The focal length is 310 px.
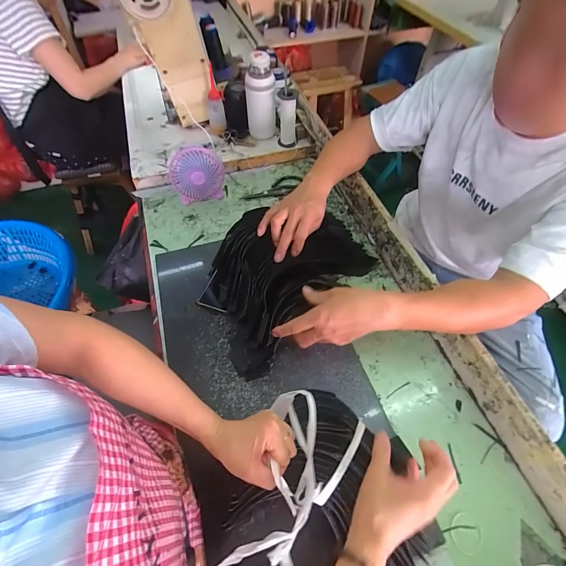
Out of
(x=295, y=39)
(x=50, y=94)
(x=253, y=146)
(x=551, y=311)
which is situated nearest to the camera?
(x=253, y=146)

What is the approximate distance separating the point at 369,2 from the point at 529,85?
86.16 inches

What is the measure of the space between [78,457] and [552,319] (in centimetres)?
185.1

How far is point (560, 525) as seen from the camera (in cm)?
45.4

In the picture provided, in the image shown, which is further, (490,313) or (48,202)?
(48,202)

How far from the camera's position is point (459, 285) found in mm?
510

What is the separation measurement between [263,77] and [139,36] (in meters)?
0.306

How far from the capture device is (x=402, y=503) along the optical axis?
1.021 feet

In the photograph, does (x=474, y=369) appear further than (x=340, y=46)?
No

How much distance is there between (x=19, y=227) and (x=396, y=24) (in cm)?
235.7

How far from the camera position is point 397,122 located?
28.10 inches

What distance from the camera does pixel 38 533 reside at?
0.173 meters

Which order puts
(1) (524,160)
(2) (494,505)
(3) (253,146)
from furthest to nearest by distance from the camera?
1. (3) (253,146)
2. (1) (524,160)
3. (2) (494,505)

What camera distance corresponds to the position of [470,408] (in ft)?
1.825

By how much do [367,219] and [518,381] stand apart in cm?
50.3

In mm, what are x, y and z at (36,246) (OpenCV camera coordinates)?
(-823, -120, 1038)

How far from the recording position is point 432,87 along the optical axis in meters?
0.666

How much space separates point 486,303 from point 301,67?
2137 millimetres

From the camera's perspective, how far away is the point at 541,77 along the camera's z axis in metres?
0.428

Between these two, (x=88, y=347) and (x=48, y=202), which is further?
(x=48, y=202)

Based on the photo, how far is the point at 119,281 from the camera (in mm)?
891

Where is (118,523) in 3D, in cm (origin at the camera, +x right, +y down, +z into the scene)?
(-10.8, 15.9, 20.5)

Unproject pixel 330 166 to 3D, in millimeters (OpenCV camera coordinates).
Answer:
(100, -245, 654)
